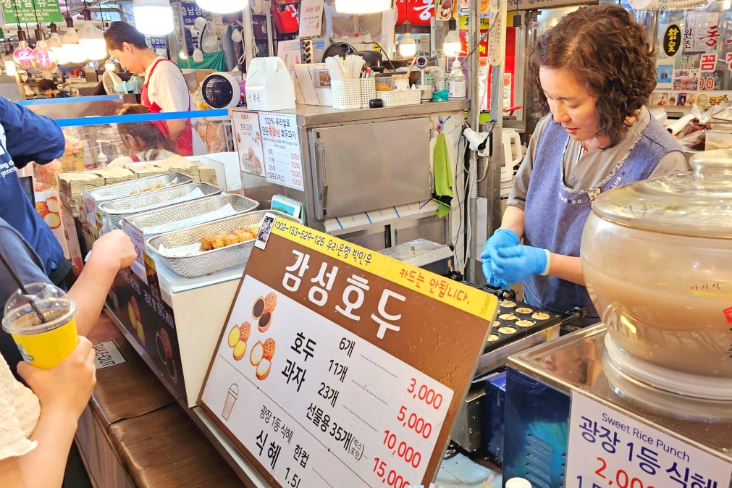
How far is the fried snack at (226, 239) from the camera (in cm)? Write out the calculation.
Endpoints: (199, 246), (259, 229)
Physical size ≈ 19.1 cm
Size in pixels = sqrt((259 - 199)^2 + (246 - 229)^2) = 62 px
Focal length ≈ 590 px
Distance = focal length * physical size / size in pixels = 590 * 19.1 / 62 = 181.8 cm
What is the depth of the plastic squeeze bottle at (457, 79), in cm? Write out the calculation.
Endpoints: (454, 59), (458, 98)
Physical size ≈ 23.5 cm
Size in pixels = sqrt((458 - 454)^2 + (98 - 59)^2) = 39 px
Distance = focal length * physical size / size in pixels = 590 * 23.5 / 39 = 355.5 cm
